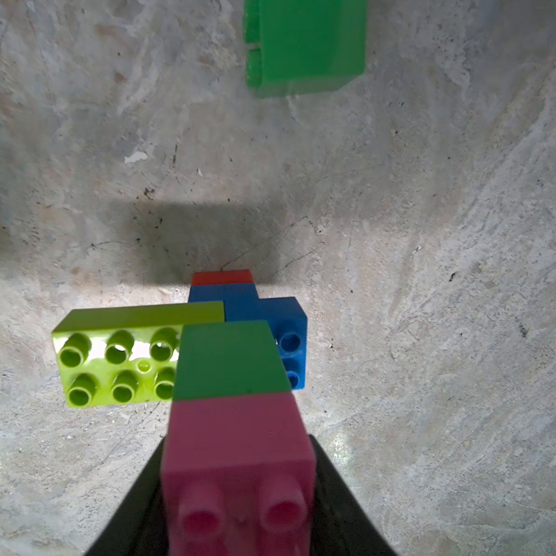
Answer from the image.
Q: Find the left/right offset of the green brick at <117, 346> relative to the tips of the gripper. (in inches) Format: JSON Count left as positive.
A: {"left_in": 1.8}
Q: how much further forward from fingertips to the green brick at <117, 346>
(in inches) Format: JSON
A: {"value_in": 1.4}
